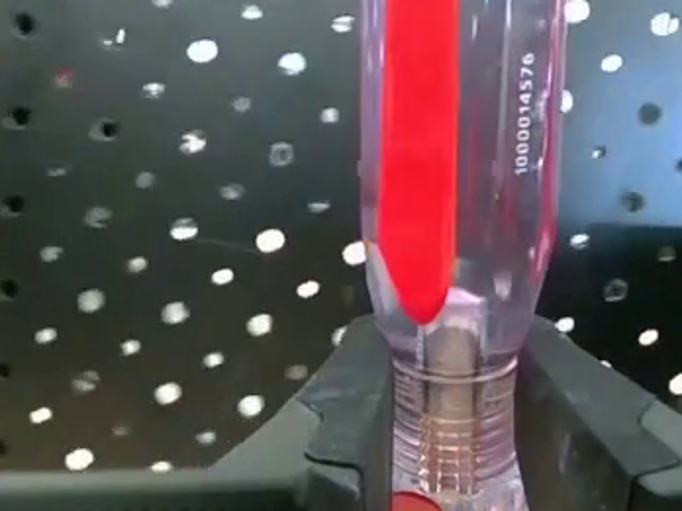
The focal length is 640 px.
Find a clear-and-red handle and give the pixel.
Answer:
(449, 136)

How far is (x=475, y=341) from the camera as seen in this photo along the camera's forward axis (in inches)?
3.35

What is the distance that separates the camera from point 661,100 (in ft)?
0.564

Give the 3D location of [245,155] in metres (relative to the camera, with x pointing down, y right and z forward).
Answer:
(-0.029, -0.027, 0.186)

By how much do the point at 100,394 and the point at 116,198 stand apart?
0.199 ft

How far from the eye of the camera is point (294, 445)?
64 mm

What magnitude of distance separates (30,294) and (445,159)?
16.2 centimetres

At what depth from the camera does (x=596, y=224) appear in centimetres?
17.9

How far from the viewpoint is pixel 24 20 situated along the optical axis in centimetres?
18.7

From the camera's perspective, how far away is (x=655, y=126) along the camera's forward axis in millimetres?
173

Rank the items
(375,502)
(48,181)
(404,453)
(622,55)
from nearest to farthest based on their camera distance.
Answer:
1. (375,502)
2. (404,453)
3. (622,55)
4. (48,181)

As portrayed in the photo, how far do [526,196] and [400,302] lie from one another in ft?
0.071

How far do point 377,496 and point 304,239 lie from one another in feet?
0.410

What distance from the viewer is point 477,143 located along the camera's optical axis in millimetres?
77

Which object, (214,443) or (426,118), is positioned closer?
(426,118)

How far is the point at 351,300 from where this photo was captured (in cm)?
19.0

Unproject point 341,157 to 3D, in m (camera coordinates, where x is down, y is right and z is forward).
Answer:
(-0.029, 0.001, 0.184)

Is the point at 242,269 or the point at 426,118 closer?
the point at 426,118
